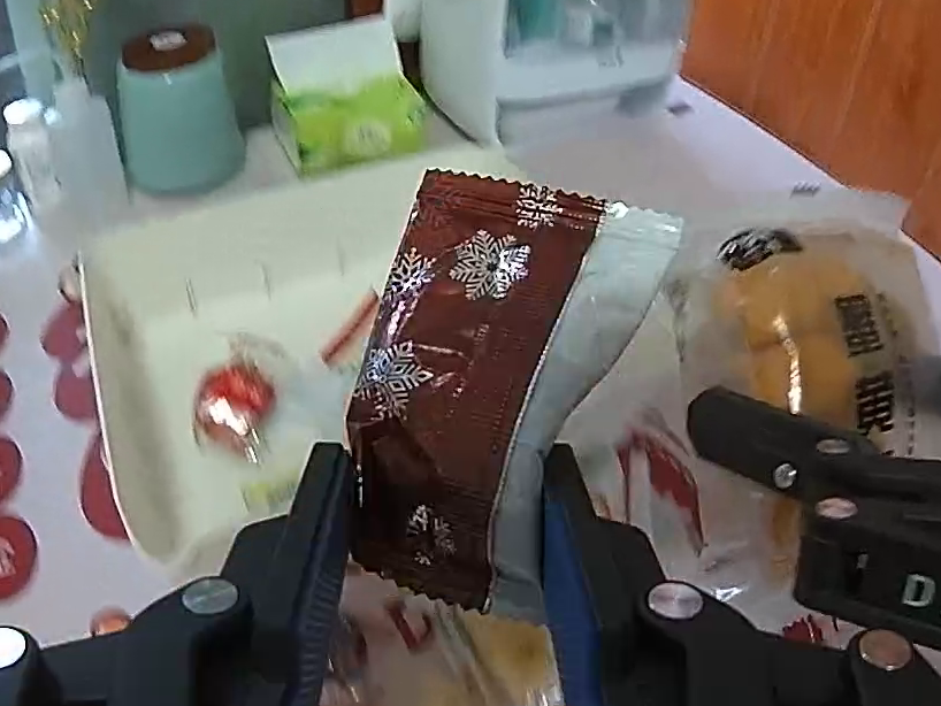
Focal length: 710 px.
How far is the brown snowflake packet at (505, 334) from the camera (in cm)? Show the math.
Physical size ≈ 7.0 cm
Edge pixels: (414, 588), (557, 191)
Size in the image = √((557 − 414)² + (588 − 191)²) = 422 px
Distance from the camera = focal length × physical size / size in the image = 710 × 7.0 / 422 = 11.8 cm
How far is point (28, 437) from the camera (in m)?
0.416
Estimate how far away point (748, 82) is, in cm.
211.5
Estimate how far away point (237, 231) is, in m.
0.485
